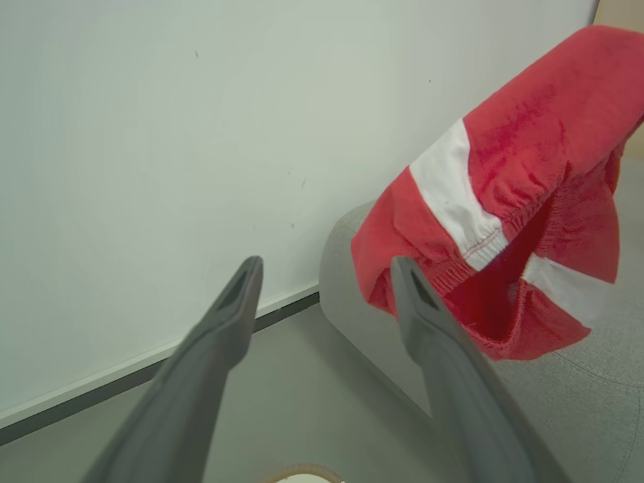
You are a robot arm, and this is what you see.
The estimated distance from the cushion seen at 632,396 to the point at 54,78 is 78.8 cm.
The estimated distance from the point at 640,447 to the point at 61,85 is 82.3 cm.
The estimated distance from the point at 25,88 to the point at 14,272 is 26.4 cm.
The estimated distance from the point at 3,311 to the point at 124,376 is 24.5 cm.
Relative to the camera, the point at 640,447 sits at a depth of 30.9 cm.
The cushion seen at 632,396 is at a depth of 31.2 cm.
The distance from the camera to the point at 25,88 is 40.6 cm.
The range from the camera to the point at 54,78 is 42.0 cm.
